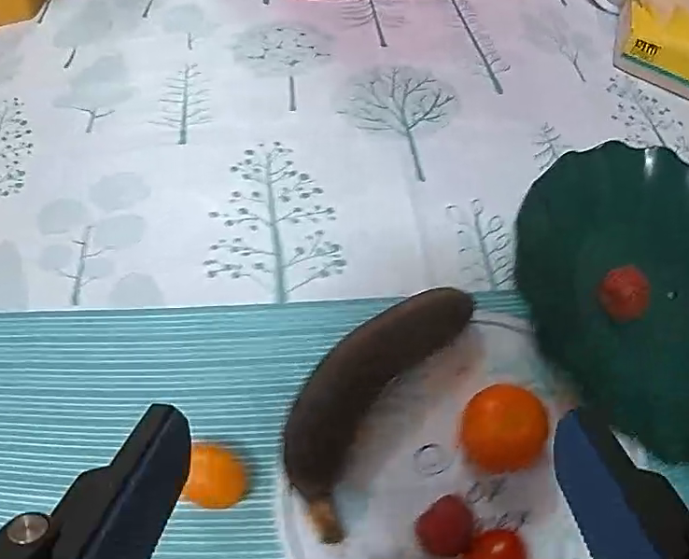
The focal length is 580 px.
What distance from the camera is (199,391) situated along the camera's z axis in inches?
11.80

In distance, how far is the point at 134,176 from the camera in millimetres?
375

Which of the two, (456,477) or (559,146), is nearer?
(456,477)

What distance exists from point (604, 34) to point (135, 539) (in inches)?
23.60

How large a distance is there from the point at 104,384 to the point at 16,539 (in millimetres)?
244

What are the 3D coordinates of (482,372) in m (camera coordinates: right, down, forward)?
(0.077, 0.053, 0.314)

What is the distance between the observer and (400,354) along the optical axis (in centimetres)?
29.0

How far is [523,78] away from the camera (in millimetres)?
455

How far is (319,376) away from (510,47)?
365mm

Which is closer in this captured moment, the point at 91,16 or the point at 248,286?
the point at 248,286

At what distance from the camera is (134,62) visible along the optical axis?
0.440 meters

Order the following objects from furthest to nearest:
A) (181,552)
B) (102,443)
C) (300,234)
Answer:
(300,234), (102,443), (181,552)

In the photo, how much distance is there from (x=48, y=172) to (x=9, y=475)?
0.217 metres

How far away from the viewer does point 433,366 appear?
315 millimetres

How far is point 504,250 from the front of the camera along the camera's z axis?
0.358m

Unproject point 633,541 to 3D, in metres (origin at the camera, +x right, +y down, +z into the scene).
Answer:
(0.045, 0.041, 0.075)

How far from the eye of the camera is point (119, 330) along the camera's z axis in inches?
12.39

